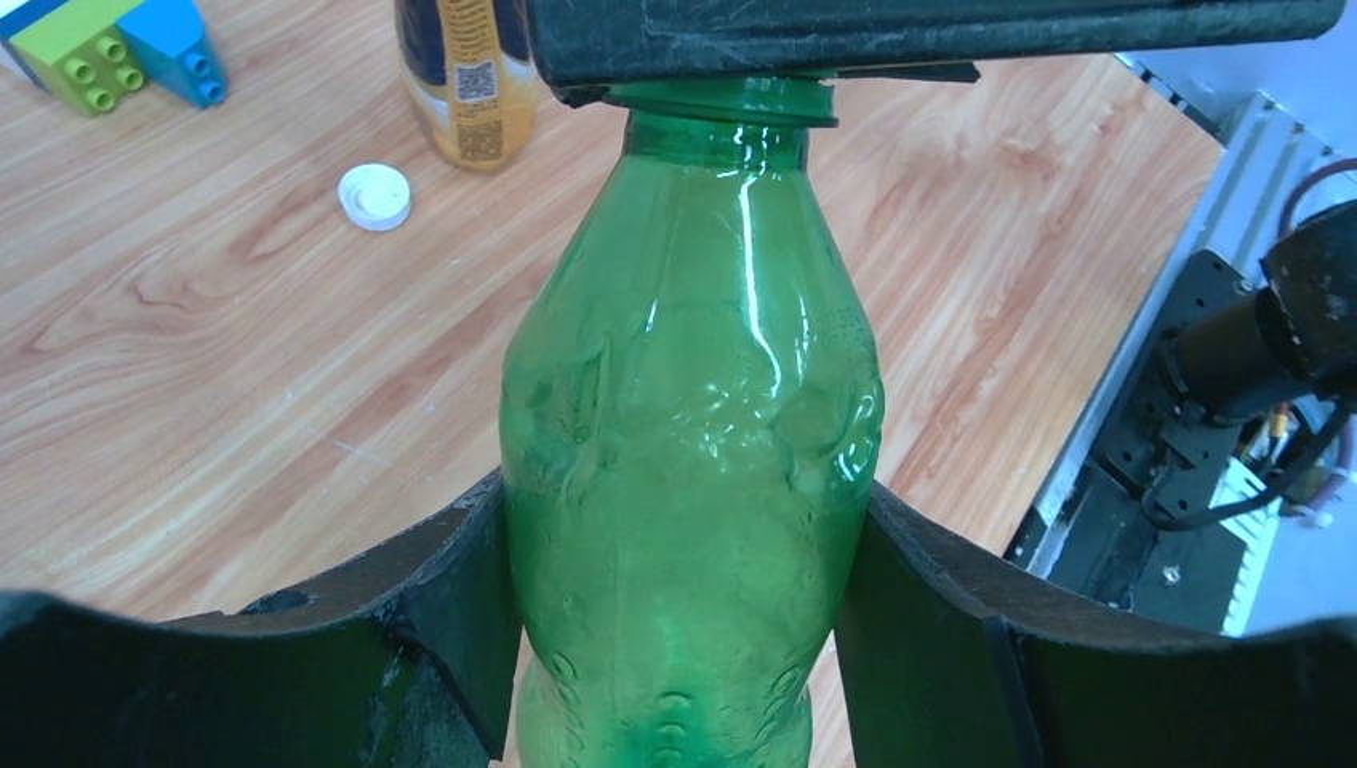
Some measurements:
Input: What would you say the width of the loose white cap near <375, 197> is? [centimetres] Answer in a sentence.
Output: For the loose white cap near <375, 197>, the width is 3 centimetres.
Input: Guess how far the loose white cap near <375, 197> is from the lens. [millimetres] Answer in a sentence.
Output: Along the camera's viewing axis, the loose white cap near <375, 197> is 318 millimetres out.
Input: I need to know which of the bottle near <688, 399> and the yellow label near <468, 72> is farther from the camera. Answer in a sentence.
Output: Between the bottle near <688, 399> and the yellow label near <468, 72>, the one lying at greater depth is the yellow label.
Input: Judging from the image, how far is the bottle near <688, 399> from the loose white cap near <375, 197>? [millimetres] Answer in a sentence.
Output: Between the bottle near <688, 399> and the loose white cap near <375, 197>, the distance is 283 millimetres.
